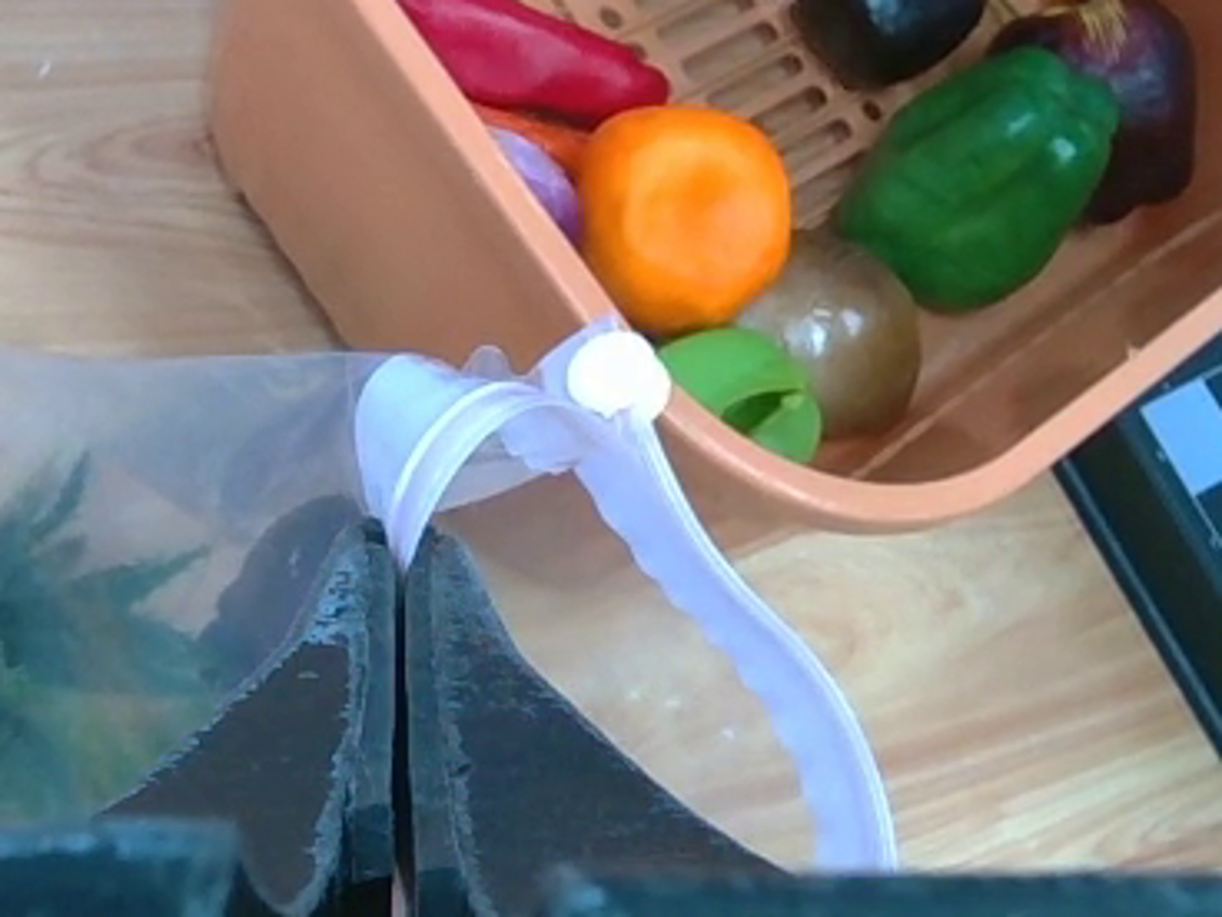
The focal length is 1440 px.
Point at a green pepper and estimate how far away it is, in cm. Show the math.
Location: (977, 181)
Endpoints: (911, 103), (1061, 235)
Apparent span = √((1061 − 911)² + (235 − 103)²) = 200 px
Real span ≈ 6.6 cm
Distance = focal length × real span ÷ apparent span = 1440 × 6.6 ÷ 200 = 47.5 cm
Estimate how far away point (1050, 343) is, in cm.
47.9
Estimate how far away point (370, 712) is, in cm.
10.0
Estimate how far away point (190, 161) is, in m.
0.481
